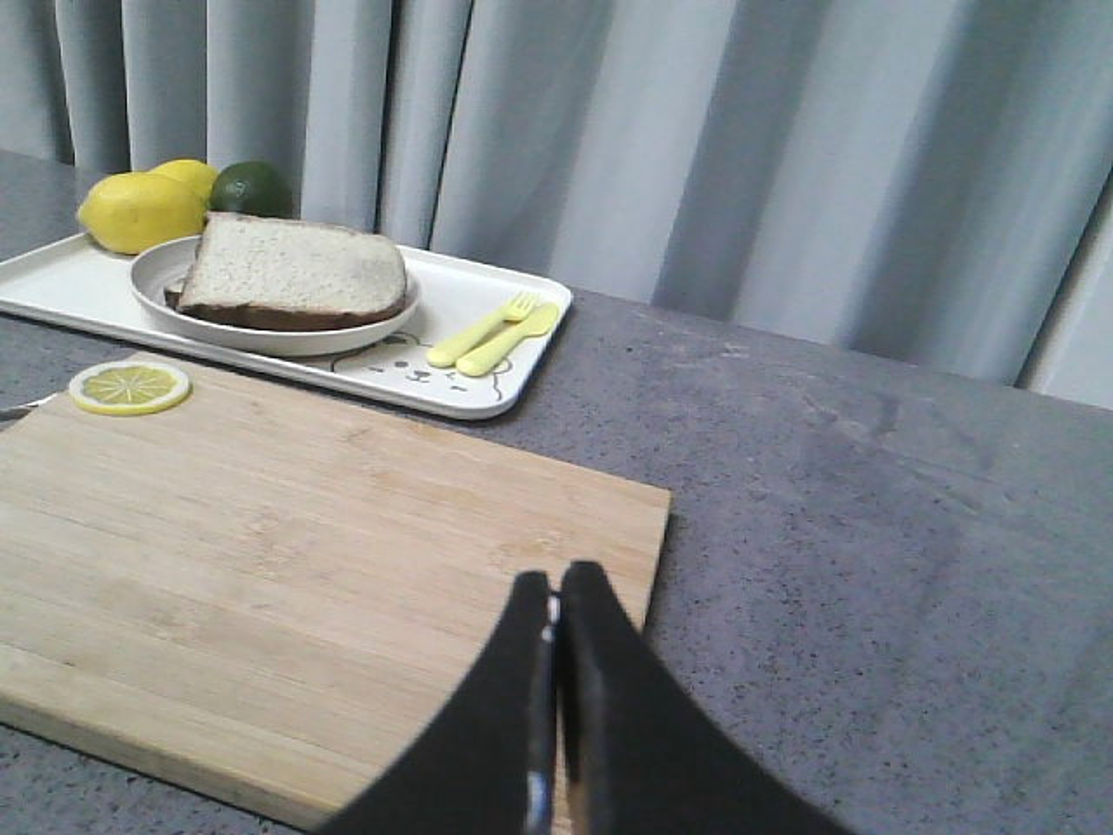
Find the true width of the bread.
roughly 136mm
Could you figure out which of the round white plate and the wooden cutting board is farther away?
the round white plate
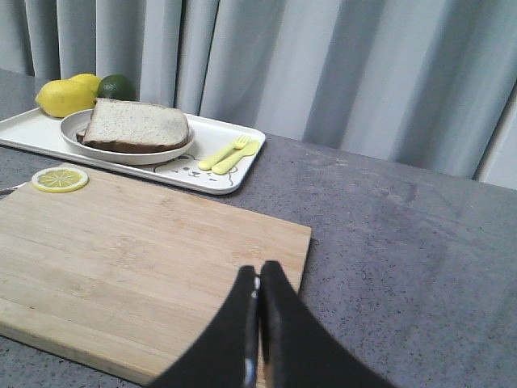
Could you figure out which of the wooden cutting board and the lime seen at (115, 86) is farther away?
the lime
